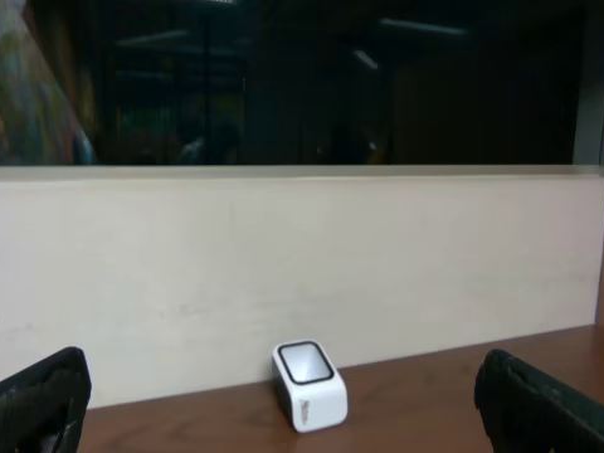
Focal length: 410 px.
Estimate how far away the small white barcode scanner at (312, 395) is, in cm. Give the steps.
Actual size ≈ 13.1 cm
Opposite edges: (301, 341), (319, 427)
Apparent size = √((319 - 301)² + (427 - 341)²) = 88 px
Depth = focal length × actual size / apparent size = 410 × 13.1 / 88 = 61.0 cm
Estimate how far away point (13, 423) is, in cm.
7.1
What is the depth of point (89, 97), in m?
0.612
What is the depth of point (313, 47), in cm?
70.8
